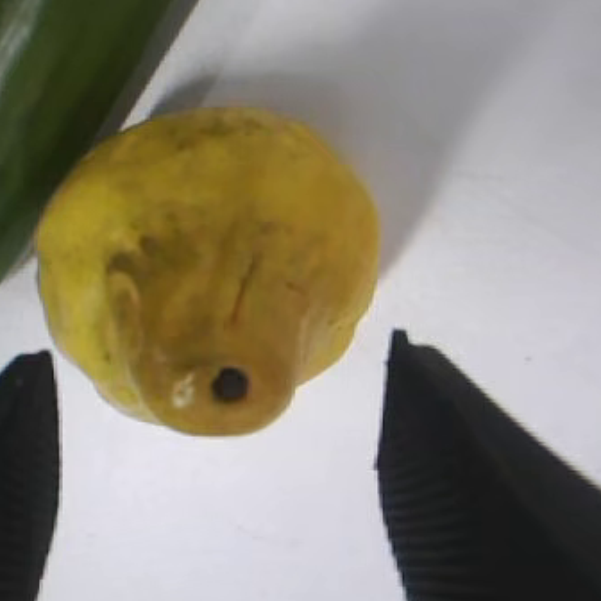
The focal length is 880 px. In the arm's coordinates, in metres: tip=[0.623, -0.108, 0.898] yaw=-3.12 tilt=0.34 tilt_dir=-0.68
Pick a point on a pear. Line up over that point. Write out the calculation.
Pear: pixel (211, 269)
Going straight down, the gripper lands at: (245, 359)
Error right in the image ≈ -0.009 m
Error up in the image ≈ 0.010 m
Image right, in the arm's axes = (cos(yaw), sin(yaw)) = (cos(-3.12), sin(-3.12)) = (-1.000, -0.022)
Image up, in the arm's axes = (-sin(yaw), cos(yaw)) = (0.022, -1.000)
Move = error right · image right + error up · image up = -0.009 · (-1.000, -0.022) + 0.010 · (0.022, -1.000) = (0.009, -0.010) m
Target = tip + move = (0.623, -0.108) + (0.009, -0.010) = (0.632, -0.118) m
Distance to move = √(0.009² + (-0.010)²) = 0.013 m
Lined up to begin with (within 0.02 m)? 0.013 < 0.02, so yes
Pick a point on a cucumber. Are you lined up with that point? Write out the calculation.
Cucumber: pixel (38, 54)
Going straight down, the gripper lands at: (245, 359)
Error right in the image ≈ -0.055 m
Error up in the image ≈ 0.045 m
Image right, in the arm's axes = (cos(yaw), sin(yaw)) = (cos(-3.12), sin(-3.12)) = (-1.000, -0.022)
Image up, in the arm's axes = (-sin(yaw), cos(yaw)) = (0.022, -1.000)
Move = error right · image right + error up · image up = -0.055 · (-1.000, -0.022) + 0.045 · (0.022, -1.000) = (0.056, -0.044) m
Target = tip + move = (0.623, -0.108) + (0.056, -0.044) = (0.679, -0.152) m
Distance to move = √(0.056² + (-0.044)²) = 0.071 m
Lined up (within 0.02 m)? 0.071 ≥ 0.02, so no
